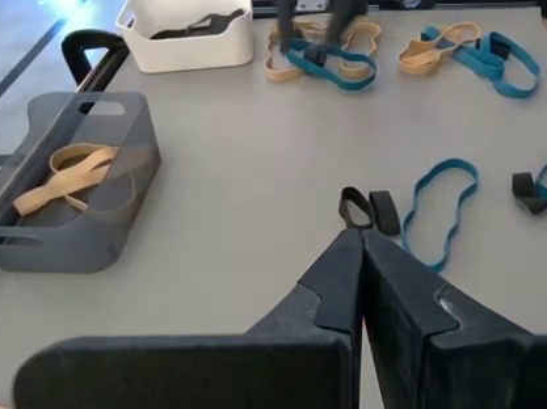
Gripper needs to go left or right to reach the dark grey basket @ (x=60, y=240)?
(A) left
(B) right
-> A
In the direction the gripper is pointing, how far off is the dark grey basket?
(A) 0.226 m
(B) 0.320 m
(C) 0.113 m
(D) 0.160 m
-> A
